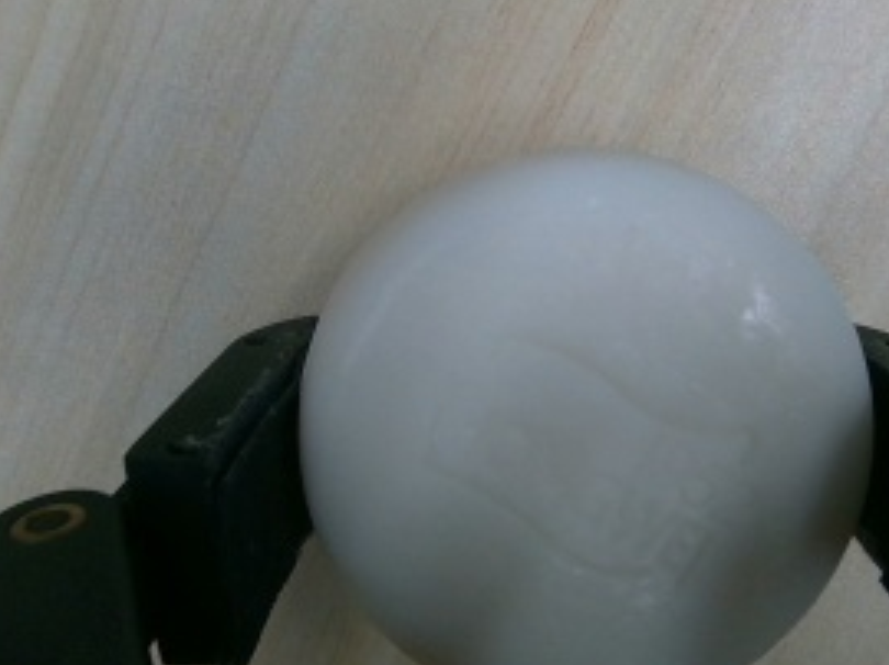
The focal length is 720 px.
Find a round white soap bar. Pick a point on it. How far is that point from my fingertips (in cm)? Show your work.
Where the fingertips would meet: pixel (565, 367), depth ~ 11.4 cm
Round white soap bar: pixel (587, 406), depth ~ 7.1 cm
Forward = object depth - fingertip depth = 7.1 - 11.4 = -4.3 cm
Right of the fingertips ~ -0.1 cm
Down from the fingertips ~ 0.1 cm
Straight-line distance = sqrt(forward**2 + right**2 + down**2) = sqrt((-4.3)**2 + (-0.1)**2 + 0.1**2) = 4.3 cm
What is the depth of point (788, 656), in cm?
11.7
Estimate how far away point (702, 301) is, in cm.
7.1
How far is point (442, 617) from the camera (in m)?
0.075
